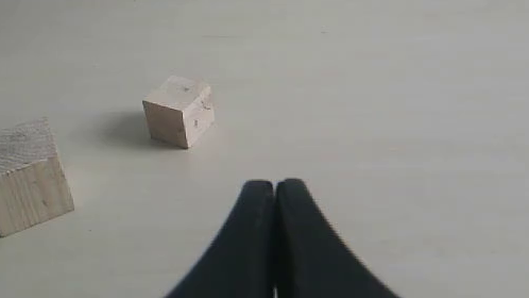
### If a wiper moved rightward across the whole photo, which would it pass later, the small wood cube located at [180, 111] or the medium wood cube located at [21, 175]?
The small wood cube.

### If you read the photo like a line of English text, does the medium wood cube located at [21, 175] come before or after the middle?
Before.

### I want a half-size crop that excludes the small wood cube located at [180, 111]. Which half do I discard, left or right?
Left.

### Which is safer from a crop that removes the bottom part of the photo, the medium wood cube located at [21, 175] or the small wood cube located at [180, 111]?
The small wood cube.

